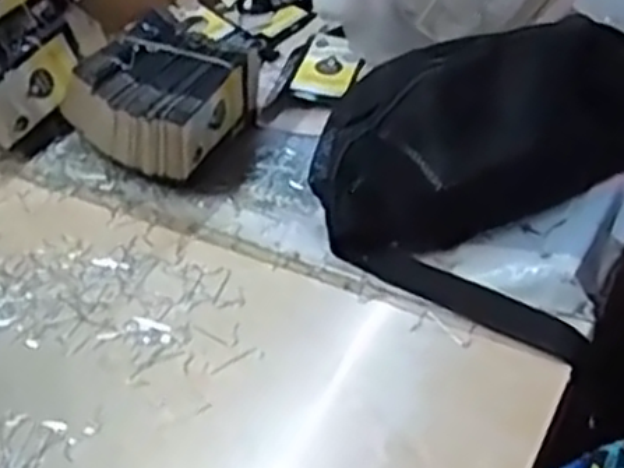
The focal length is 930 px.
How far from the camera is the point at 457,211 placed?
59.2 cm

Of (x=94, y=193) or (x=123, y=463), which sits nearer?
(x=123, y=463)

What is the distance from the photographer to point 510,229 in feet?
1.971

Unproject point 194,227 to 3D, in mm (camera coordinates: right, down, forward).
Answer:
(-78, -6, 629)

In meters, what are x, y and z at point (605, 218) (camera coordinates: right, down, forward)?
(0.189, -0.011, 0.598)

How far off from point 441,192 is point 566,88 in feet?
0.366

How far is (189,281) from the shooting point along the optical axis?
0.593 m

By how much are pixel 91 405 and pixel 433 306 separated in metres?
0.202

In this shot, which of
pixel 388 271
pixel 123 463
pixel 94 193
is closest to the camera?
pixel 123 463

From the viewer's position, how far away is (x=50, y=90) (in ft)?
2.293

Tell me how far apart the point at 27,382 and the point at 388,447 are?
20.7cm

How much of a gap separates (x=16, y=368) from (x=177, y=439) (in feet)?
0.374

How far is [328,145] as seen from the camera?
23.56 inches

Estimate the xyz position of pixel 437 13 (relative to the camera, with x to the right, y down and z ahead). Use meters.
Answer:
(0.107, -0.189, 0.776)

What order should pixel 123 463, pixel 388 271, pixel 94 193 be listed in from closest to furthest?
pixel 123 463
pixel 388 271
pixel 94 193

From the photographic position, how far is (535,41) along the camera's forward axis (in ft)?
1.922

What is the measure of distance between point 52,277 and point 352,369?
0.206 metres

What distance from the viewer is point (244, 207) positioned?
2.046ft

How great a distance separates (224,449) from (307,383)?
60 millimetres

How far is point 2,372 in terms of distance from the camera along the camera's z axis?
1.799 ft

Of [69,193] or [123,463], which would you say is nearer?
[123,463]

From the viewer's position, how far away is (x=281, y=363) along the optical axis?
0.539 meters
